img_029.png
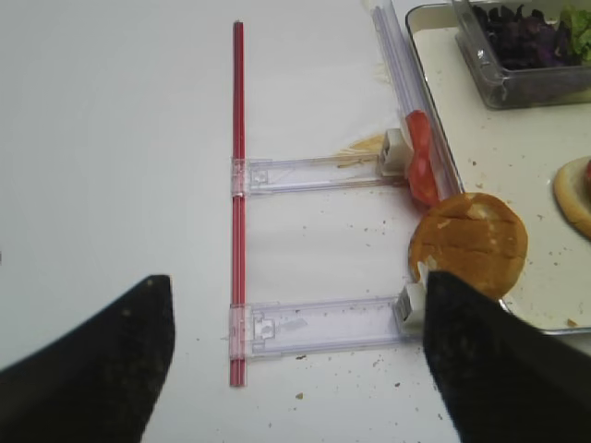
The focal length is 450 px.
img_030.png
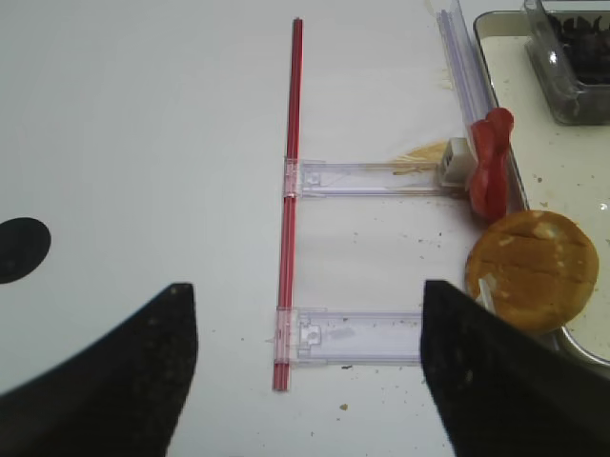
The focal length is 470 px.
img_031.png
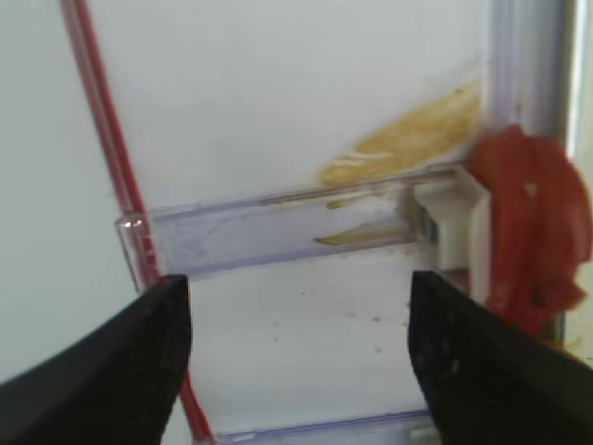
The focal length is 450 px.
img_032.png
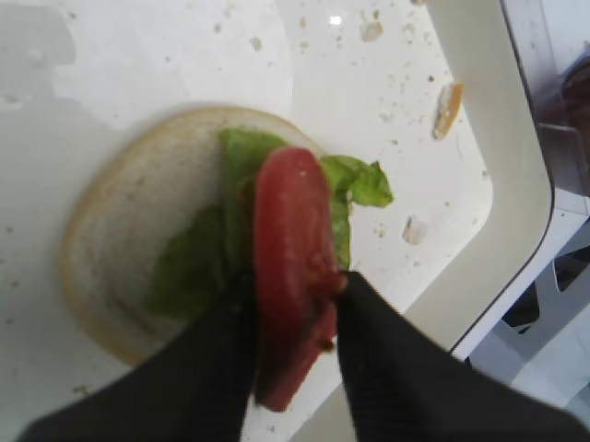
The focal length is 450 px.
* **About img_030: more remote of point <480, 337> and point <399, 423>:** Point <399, 423>.
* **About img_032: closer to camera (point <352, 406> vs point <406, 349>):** Point <406, 349>.
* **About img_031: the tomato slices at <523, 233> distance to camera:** 0.155 m.
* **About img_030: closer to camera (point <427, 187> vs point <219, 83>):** Point <427, 187>.
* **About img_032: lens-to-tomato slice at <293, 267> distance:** 0.099 m.
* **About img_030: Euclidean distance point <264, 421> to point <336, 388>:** 0.051 m.
